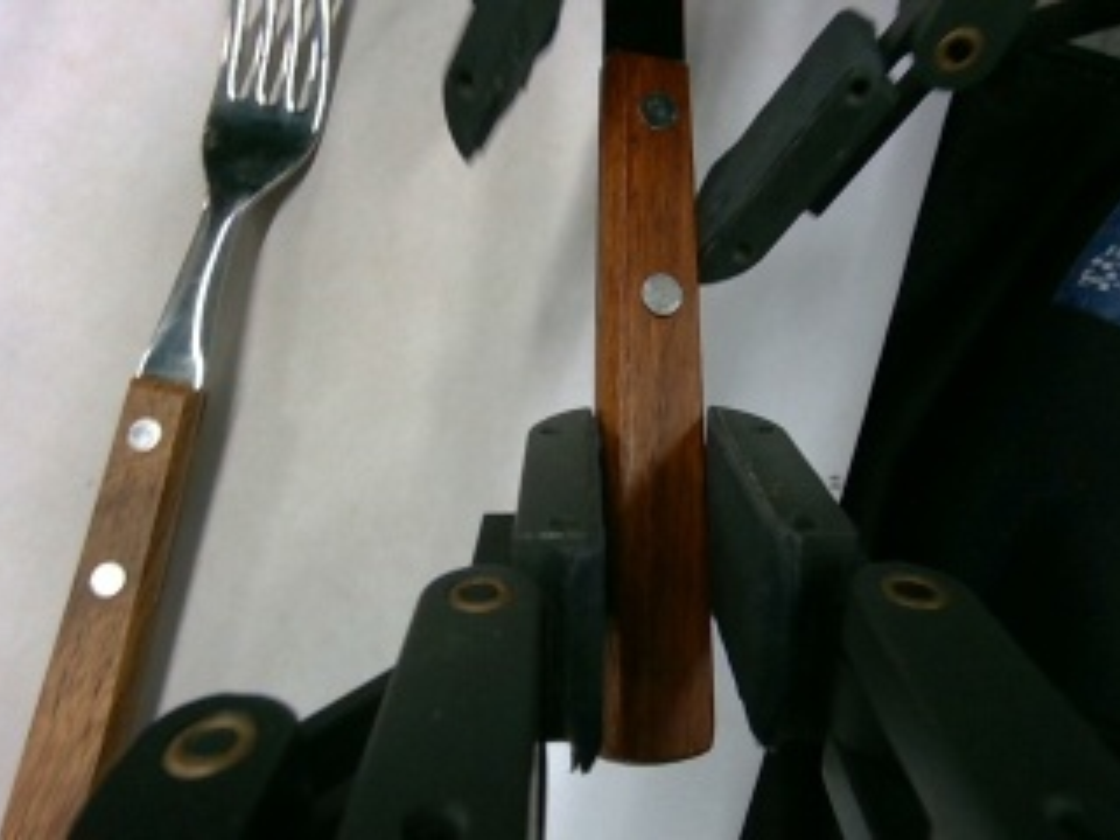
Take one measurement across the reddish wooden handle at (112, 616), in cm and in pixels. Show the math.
Real size ≈ 1.5 cm
Endpoints: (66, 603), (150, 627)
Size in pixels = √((150 - 66)² + (627 - 603)²) = 87 px
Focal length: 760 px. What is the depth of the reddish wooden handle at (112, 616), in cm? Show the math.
Distance from the camera = focal length · real size / size in pixels = 760 · 1.5 / 87 = 13.1 cm
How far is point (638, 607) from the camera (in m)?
0.084
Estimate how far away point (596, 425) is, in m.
0.091
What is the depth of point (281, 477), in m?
0.152
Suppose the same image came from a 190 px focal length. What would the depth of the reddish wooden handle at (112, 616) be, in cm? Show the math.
Distance from the camera = focal length · real size / size in pixels = 190 · 1.5 / 87 = 3.3 cm
